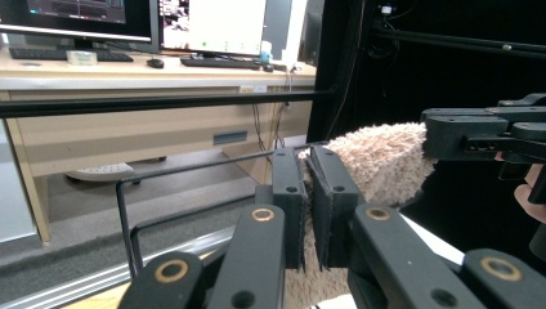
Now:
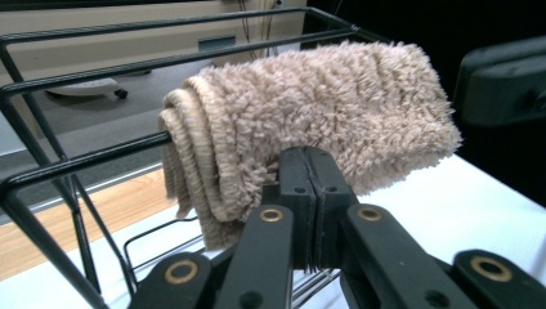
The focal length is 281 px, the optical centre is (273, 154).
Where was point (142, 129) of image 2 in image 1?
[151, 215]
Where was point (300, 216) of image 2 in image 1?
on the gripper
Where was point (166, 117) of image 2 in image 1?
hidden
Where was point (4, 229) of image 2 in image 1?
out of view
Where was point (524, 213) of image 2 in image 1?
out of view
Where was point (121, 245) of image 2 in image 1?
out of view
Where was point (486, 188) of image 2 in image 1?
hidden
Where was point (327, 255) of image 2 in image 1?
on the gripper
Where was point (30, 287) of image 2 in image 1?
out of view
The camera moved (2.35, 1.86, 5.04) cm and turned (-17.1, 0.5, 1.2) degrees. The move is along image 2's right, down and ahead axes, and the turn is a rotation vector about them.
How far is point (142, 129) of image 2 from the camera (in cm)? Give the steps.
Match in image 1: (151, 215)
Lens distortion: small
Corrected for the turn = (151, 215) rotated by (17.1, -0.5, -1.2) degrees = (151, 133)
Parallax in x = 151 - 142 = 9 px, too small to triangulate
Depth ≈ 144.1 cm
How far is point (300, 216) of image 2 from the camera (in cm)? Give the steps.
Match in image 1: it moves with the camera, so can't triangulate
Depth ≈ 7.7 cm
